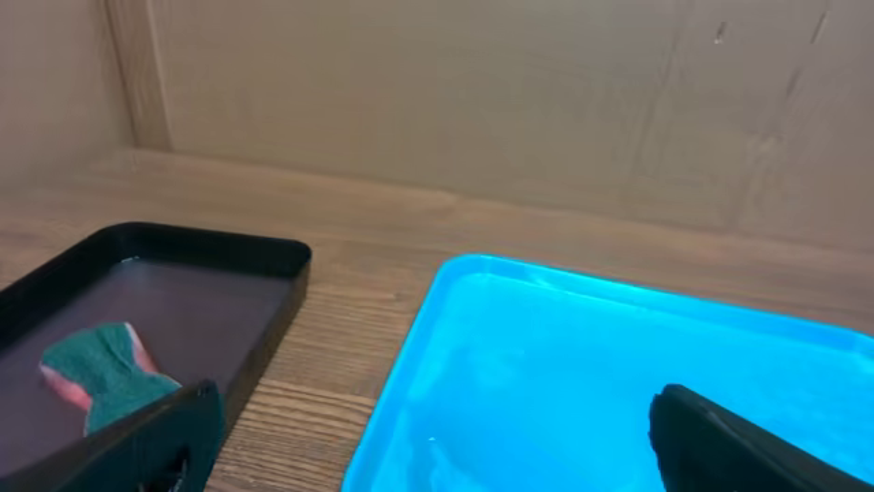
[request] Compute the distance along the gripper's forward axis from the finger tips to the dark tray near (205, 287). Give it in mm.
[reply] 255 mm from the fingertips.
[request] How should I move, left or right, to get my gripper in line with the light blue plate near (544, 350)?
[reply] That's right.
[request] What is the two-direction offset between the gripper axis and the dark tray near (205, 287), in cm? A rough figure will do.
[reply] It's 20 cm to the left and 13 cm down in the gripper's frame.
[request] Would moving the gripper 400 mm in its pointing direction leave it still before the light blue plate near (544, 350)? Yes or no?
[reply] No
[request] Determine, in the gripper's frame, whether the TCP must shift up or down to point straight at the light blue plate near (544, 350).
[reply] The gripper should go down.
